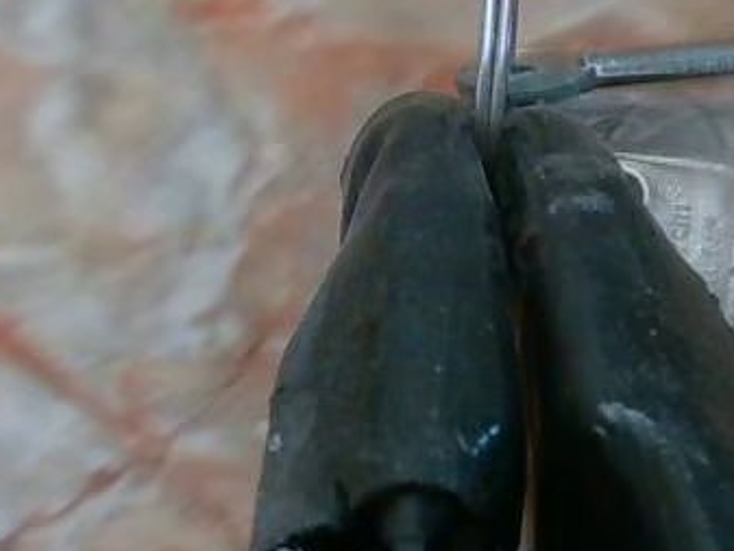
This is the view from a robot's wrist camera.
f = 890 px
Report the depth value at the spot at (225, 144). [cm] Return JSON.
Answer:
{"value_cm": 31.1}
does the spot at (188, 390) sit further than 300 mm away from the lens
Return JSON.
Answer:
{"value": true}
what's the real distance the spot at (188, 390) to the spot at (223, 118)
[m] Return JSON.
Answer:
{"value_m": 0.152}
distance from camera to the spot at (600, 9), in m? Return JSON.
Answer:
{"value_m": 0.278}
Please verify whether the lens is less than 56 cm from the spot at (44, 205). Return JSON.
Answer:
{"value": true}
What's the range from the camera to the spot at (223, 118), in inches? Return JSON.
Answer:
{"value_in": 11.9}
